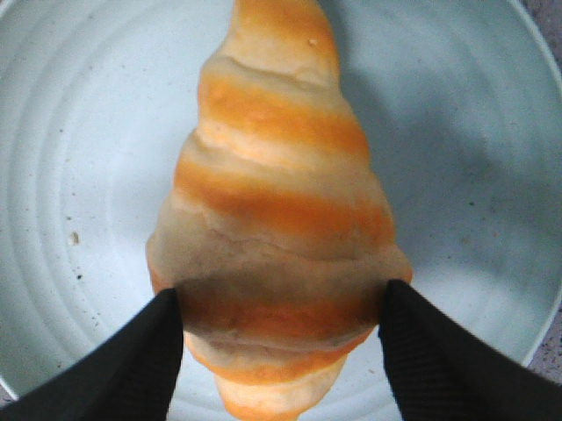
What is the depth value of the spot at pixel (x=407, y=85)? Answer in centimetres. No need to be exact.
=> 16
Which is closer to where the photo was taken from, the spot at pixel (x=477, y=359) or the spot at pixel (x=483, y=132)?
=> spot at pixel (x=477, y=359)
the depth at the spot at pixel (x=39, y=78)? Answer in centimetres. No need to be exact.
=> 14
Out of the spot at pixel (x=252, y=115) and the spot at pixel (x=134, y=300), which one is the farther away?
=> spot at pixel (x=134, y=300)
what depth is the spot at pixel (x=26, y=84) at
Answer in centimetres. No need to be exact.
=> 14
Estimate the true distance between the spot at pixel (x=134, y=300) and the spot at pixel (x=26, y=84). Answer in centimetres. No need to be exact.
=> 8
I'm wondering how far the spot at pixel (x=483, y=132) is from the spot at pixel (x=252, y=115). Answer in centimetres. No need to be exact.
=> 9
